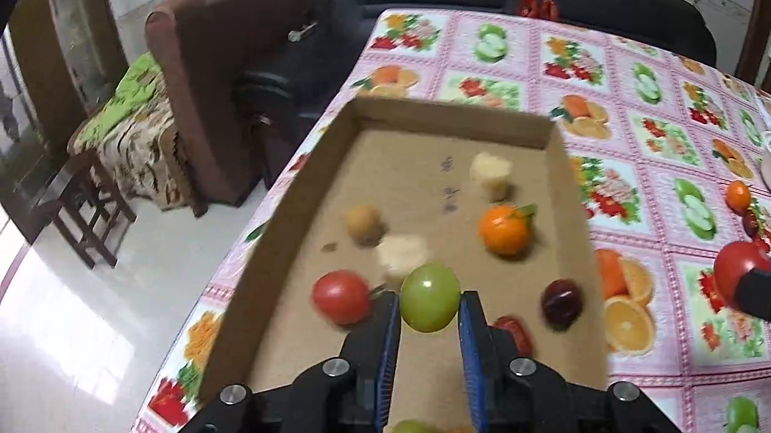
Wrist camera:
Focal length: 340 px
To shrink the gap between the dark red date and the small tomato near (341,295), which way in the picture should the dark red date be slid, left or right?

Left

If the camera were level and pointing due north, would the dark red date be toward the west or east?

East

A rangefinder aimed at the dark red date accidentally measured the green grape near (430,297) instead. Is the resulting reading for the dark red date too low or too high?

Too low

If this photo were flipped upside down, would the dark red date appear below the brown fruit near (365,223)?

No

